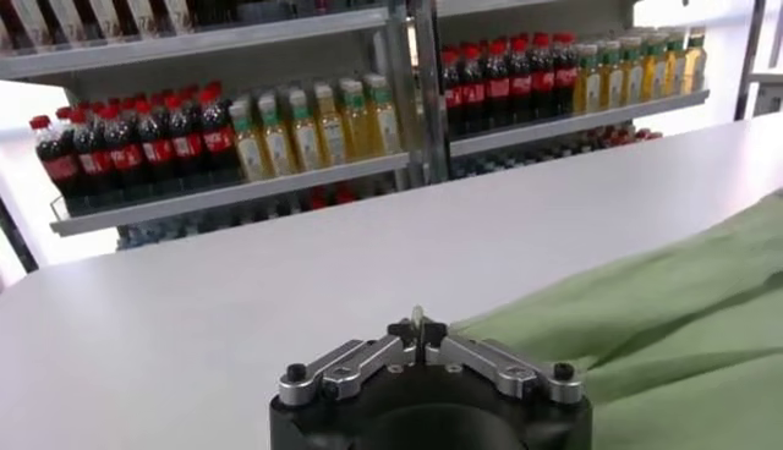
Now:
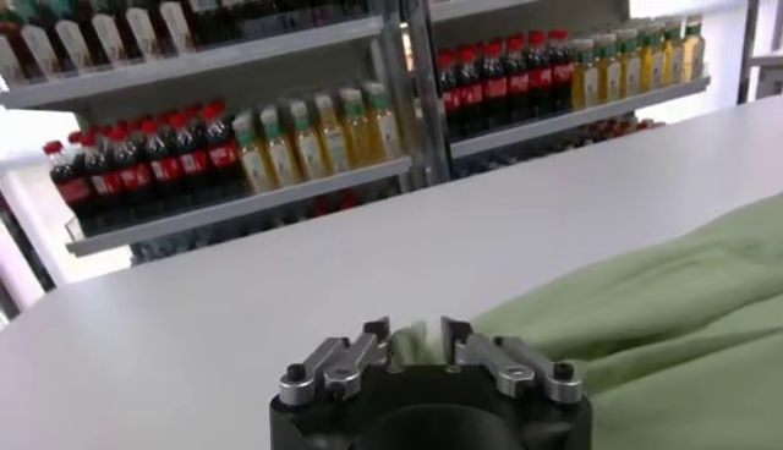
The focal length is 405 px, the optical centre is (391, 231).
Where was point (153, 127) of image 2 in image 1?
[146, 107]
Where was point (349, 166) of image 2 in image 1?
[346, 159]
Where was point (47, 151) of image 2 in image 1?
[33, 125]
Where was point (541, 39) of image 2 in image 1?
[545, 42]
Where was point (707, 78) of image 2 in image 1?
[706, 92]
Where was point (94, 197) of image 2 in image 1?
[82, 176]
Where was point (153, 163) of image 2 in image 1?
[145, 144]
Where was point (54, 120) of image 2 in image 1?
[42, 94]
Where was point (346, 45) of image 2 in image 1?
[349, 36]
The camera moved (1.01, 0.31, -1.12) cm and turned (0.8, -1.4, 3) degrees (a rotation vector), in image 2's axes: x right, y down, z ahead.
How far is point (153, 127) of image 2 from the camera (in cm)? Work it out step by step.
Same point in image 1: (146, 107)
Lens distortion: small
Without the rotation = (146, 107) rotated by (-0.8, 1.4, -3) degrees = (154, 127)
Disparity in x = 154 − 153 = 1 px, too small to triangulate
Depth by eye ≈ 99.1 cm
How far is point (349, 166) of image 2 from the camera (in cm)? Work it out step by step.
Same point in image 1: (346, 159)
Lens distortion: small
Without the rotation = (346, 159) rotated by (-0.8, 1.4, -3) degrees = (353, 167)
Disparity in x = 353 − 349 = 4 px, too small to triangulate
Depth by eye ≈ 110.0 cm
